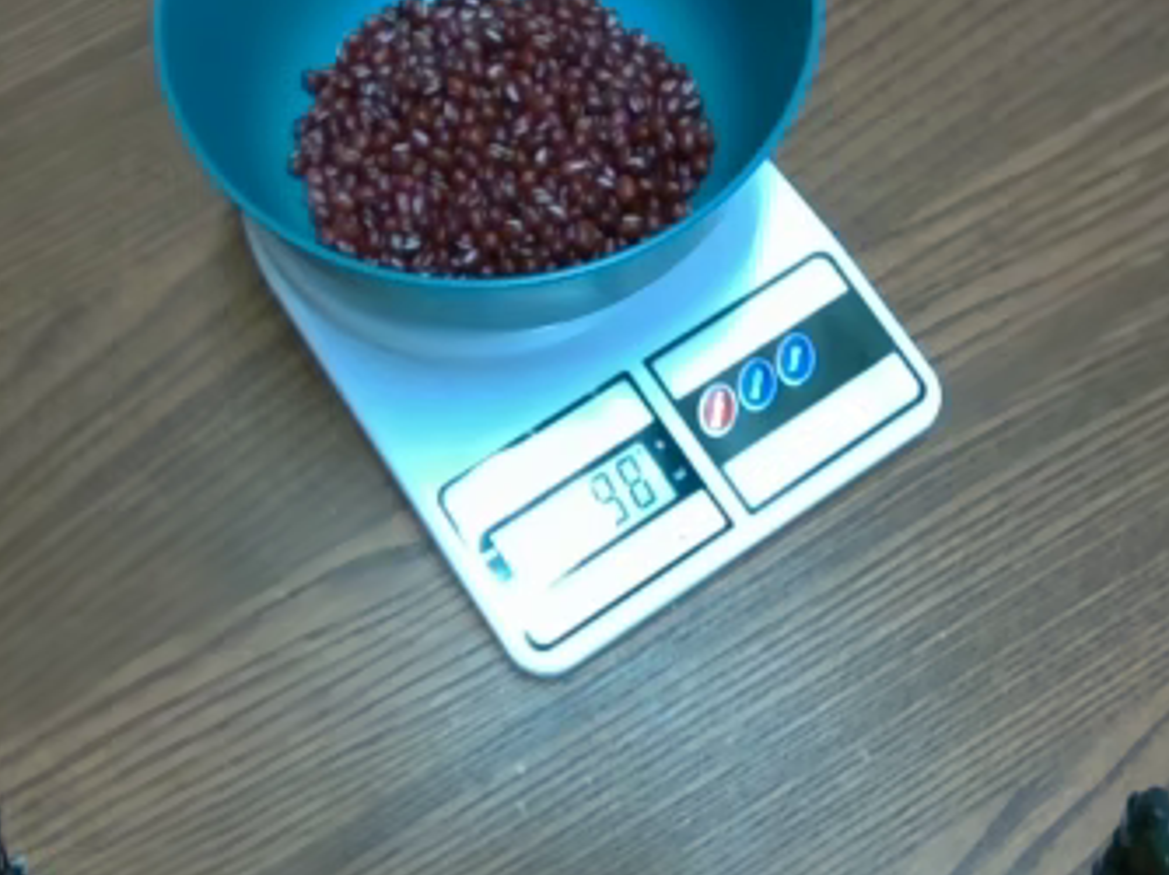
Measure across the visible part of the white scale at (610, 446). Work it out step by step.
True span ≈ 15.0 cm
Opposite edges: (389, 461), (793, 191)
Span in pixels = sqrt((793 - 389)^2 + (461 - 191)^2) = 486 px
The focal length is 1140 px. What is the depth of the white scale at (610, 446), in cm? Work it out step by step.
Distance = focal length * true span / span in pixels = 1140 * 15.0 / 486 = 35.2 cm
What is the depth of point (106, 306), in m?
0.372
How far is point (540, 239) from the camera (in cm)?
31.7
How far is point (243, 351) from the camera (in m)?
0.366
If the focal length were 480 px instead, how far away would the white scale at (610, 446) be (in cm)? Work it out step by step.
Distance = focal length * true span / span in pixels = 480 * 15.0 / 486 = 14.8 cm
